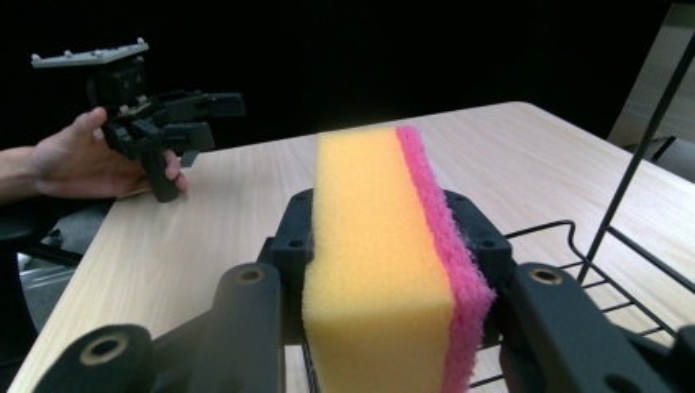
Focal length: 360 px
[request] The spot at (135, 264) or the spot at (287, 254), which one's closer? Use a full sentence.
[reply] Looking at the spot at (287, 254) and the spot at (135, 264), what sits nearer the lens is the spot at (287, 254).
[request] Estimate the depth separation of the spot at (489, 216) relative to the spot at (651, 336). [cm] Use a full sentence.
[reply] The depth of the spot at (489, 216) exceeds that of the spot at (651, 336) by 11.1 centimeters.
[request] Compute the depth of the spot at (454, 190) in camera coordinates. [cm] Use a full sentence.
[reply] The z-distance from the camera to the spot at (454, 190) is 37.4 centimeters.
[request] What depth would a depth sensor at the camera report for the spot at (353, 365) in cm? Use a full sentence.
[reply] The spot at (353, 365) is at a depth of 6.2 centimeters.
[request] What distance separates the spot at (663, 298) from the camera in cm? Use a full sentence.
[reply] Along the camera's viewing axis, the spot at (663, 298) is 24.5 centimeters out.
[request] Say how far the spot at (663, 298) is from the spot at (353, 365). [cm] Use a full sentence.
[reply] The distance separating the spot at (663, 298) and the spot at (353, 365) is roughly 28.8 centimeters.
